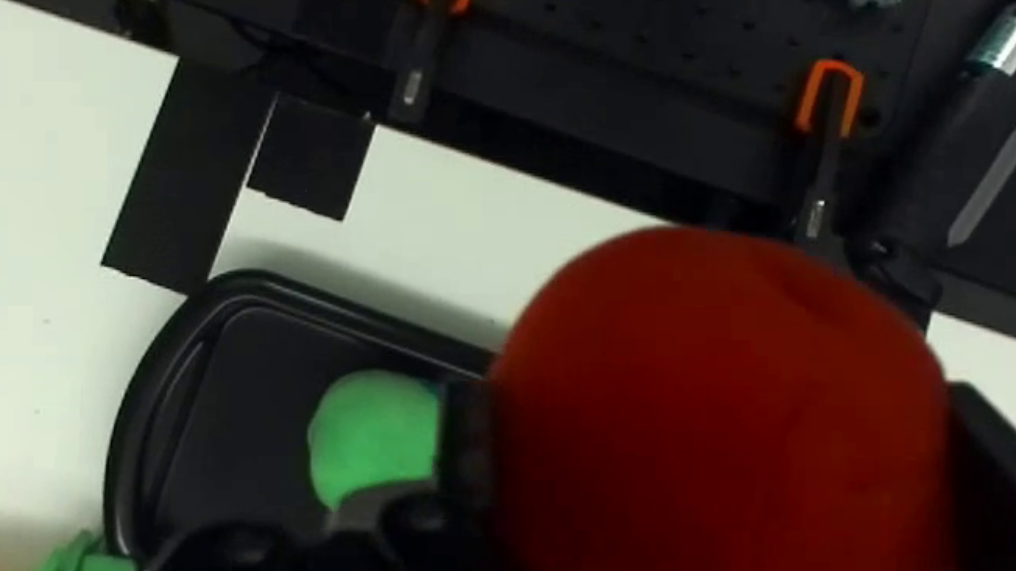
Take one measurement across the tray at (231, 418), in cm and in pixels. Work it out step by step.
True size ≈ 15.6 cm
Edge pixels: (109, 549), (361, 308)
Apparent size = √((361 - 109)² + (549 - 308)²) = 349 px
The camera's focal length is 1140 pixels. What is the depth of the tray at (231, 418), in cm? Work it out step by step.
Depth = focal length × true size / apparent size = 1140 × 15.6 / 349 = 51.0 cm
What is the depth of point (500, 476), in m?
0.149
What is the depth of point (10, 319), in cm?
54.3
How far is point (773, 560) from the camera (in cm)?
13.4
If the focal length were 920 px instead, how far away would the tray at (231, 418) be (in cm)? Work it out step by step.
Depth = focal length × true size / apparent size = 920 × 15.6 / 349 = 41.1 cm
